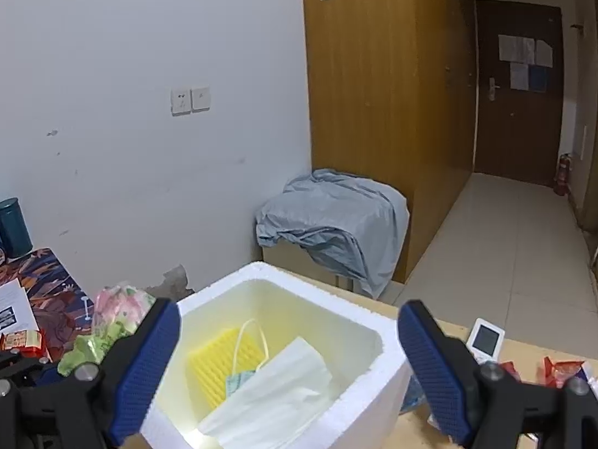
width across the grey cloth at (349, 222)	63cm
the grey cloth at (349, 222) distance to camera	132cm
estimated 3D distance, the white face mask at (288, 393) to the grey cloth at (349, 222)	111cm
